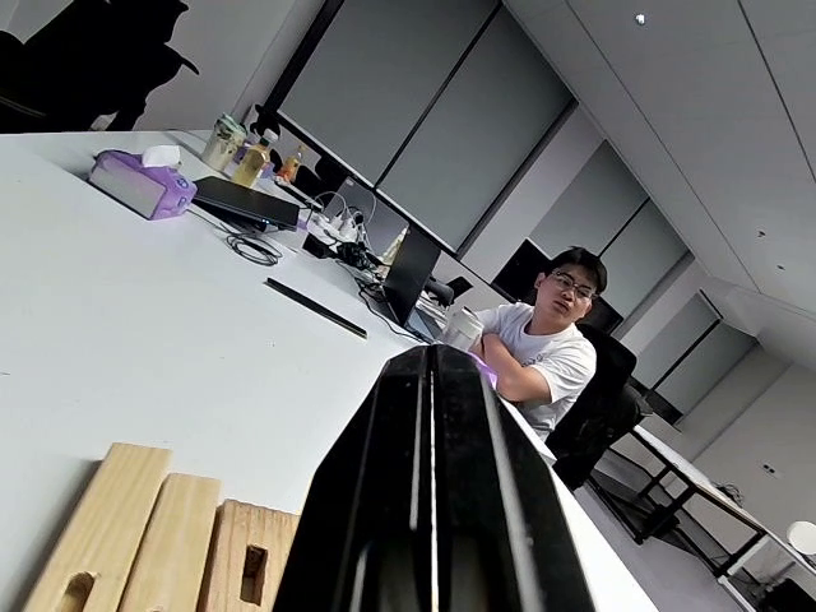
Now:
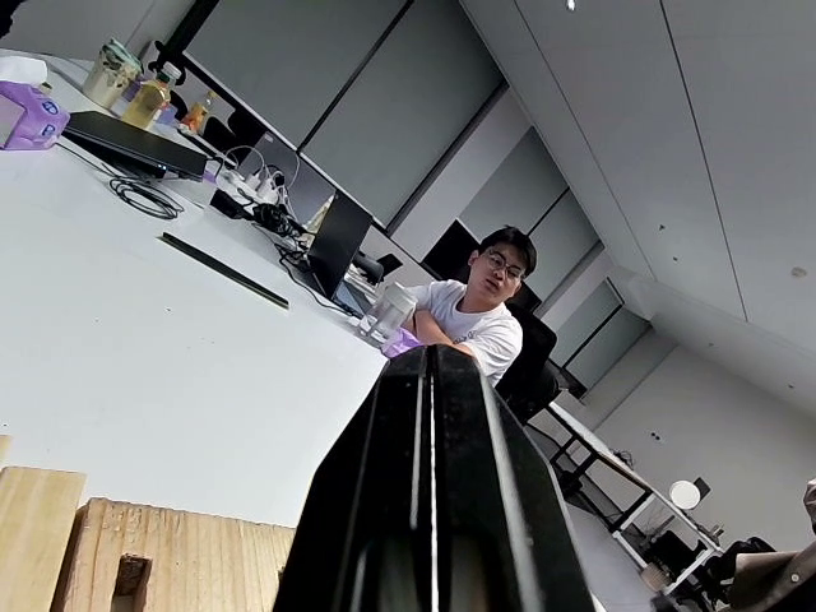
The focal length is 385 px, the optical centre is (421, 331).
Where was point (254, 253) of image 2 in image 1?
[337, 288]
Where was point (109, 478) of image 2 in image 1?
[235, 484]
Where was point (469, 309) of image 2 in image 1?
[538, 331]
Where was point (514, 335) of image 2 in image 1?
[586, 357]
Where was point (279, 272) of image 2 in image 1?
[358, 304]
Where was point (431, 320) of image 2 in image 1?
[499, 344]
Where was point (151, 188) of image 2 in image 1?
[256, 239]
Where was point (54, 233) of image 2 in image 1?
[190, 287]
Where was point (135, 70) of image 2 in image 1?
[242, 138]
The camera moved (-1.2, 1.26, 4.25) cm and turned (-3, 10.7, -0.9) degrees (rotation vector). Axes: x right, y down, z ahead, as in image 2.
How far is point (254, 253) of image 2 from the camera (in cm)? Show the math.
Match in image 1: (337, 288)
Lens distortion: small
Without the rotation = (337, 288) rotated by (3, -10.7, 0.9) degrees = (257, 262)
Parallax in y = 262 - 253 = 9 px, too small to triangulate
Depth by eye ≈ 86.8 cm
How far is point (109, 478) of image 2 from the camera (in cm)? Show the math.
Match in image 1: (235, 484)
Lens distortion: small
Without the rotation = (235, 484) rotated by (3, -10.7, 0.9) degrees = (139, 474)
Parallax in x = 139 - 109 = 30 px
Pixels from centre = 139 - 421 = -282 px
Depth = (focal length · move right - pixels from centre · move ahead) / parallax = (385 · (-1.2) - (-282) · 4.25) / 30 = (-462 - (-1198.5)) / 30 = 736.5 / 30 = 24.6 cm
